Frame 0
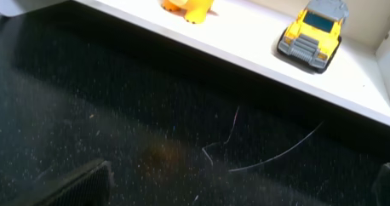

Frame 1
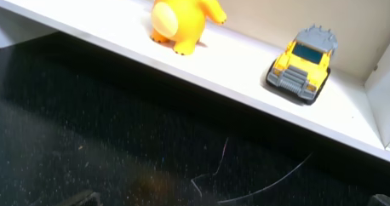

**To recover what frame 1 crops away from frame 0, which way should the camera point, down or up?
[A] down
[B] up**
A

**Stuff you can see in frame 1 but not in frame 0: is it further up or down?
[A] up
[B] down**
A

